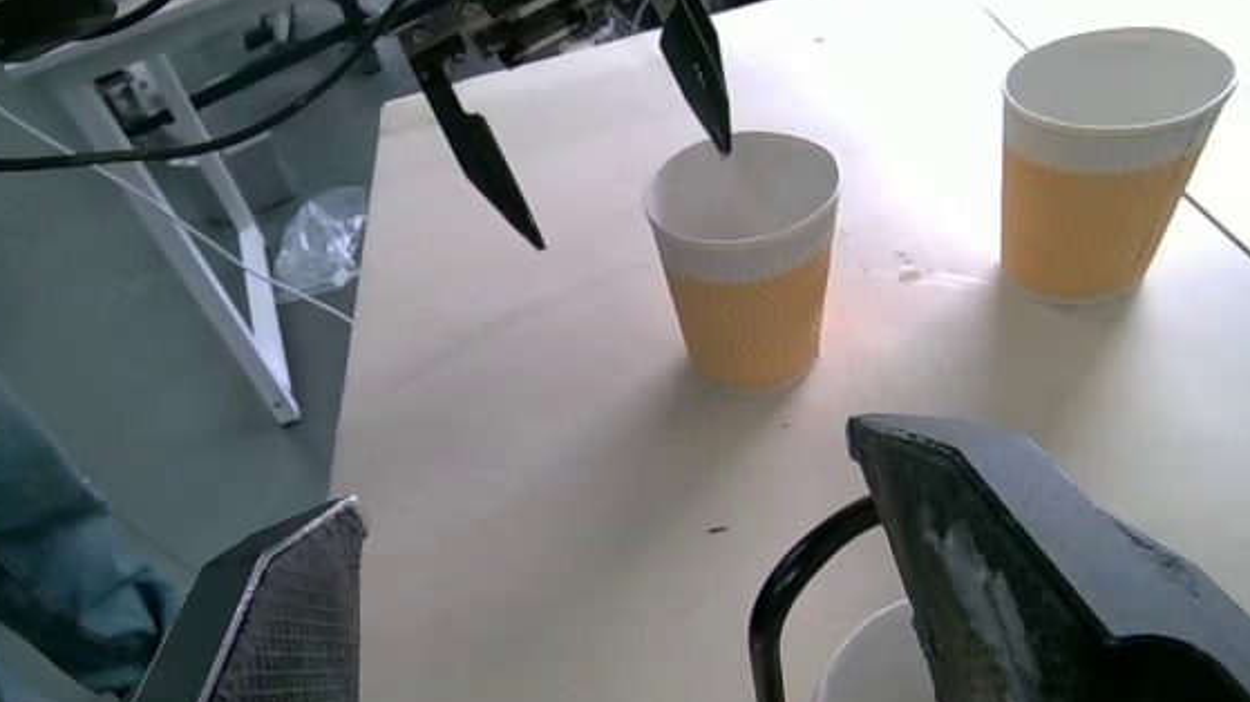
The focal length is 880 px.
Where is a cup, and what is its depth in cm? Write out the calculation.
Location: (1110, 110)
Endpoints: (1115, 295), (1121, 29)
Apparent span = sqrt((1121 - 1115)^2 + (295 - 29)^2) = 266 px
Actual span ≈ 10.3 cm
Distance = focal length * actual span / apparent span = 880 * 10.3 / 266 = 34.1 cm
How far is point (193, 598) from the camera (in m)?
0.075
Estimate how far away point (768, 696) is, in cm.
18.5
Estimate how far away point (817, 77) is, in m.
0.565
